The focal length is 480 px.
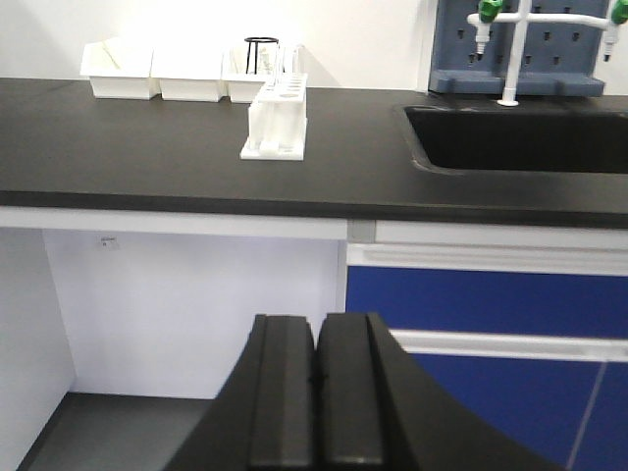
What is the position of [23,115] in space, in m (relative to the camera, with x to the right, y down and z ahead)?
(-0.574, -0.208, 0.968)

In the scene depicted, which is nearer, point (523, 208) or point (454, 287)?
point (523, 208)

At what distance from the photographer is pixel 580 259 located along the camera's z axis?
0.657 metres

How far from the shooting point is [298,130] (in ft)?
2.534

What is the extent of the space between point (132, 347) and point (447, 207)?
2.985 ft

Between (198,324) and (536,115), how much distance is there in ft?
2.975

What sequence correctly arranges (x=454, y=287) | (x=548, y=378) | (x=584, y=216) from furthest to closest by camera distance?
(x=548, y=378) → (x=454, y=287) → (x=584, y=216)

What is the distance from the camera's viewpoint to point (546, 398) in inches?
29.73

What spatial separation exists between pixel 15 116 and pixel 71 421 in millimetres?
747

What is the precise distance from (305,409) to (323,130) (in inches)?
33.71

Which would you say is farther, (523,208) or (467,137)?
(467,137)

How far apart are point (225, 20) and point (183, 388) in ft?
3.096

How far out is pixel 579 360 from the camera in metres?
0.726

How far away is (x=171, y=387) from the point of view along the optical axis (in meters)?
1.245

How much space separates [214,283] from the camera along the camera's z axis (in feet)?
3.628

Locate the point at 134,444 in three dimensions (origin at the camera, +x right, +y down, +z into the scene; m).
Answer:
(-0.420, 0.529, 1.152)

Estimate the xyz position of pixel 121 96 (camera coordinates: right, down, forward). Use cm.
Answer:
(-44.2, -28.4, 112.1)

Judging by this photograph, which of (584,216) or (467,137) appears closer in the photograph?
(584,216)

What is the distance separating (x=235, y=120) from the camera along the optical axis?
97.3 cm

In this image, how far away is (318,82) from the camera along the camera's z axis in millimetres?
1297

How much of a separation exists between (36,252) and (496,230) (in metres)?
0.945

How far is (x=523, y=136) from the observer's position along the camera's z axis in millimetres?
1105

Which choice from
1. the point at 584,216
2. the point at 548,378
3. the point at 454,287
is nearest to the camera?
the point at 584,216
